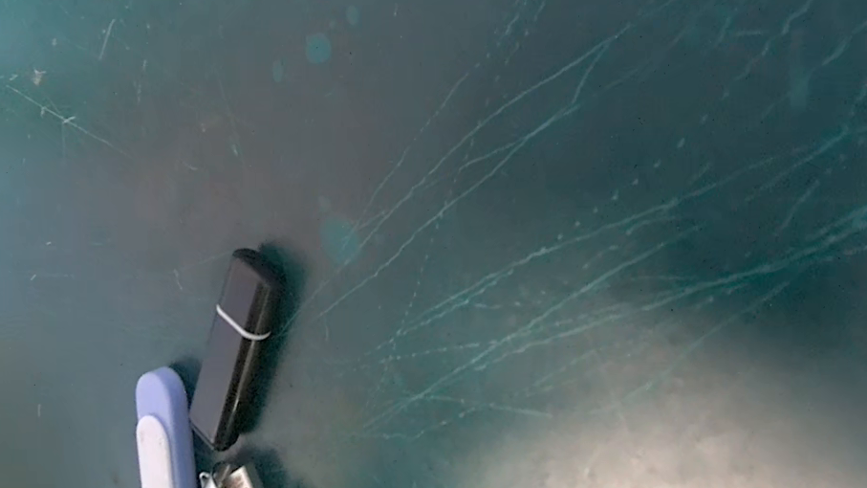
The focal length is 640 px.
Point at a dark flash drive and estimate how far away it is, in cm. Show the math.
Position in the image: (243, 324)
Endpoints: (206, 440), (263, 259)
Size in the image = √((263 − 206)² + (440 − 259)²) = 190 px
True size ≈ 5.8 cm
Distance from the camera = focal length × true size ÷ size in the image = 640 × 5.8 ÷ 190 = 19.5 cm
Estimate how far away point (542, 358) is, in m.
0.14
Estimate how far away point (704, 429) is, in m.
0.12
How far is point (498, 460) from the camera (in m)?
0.15
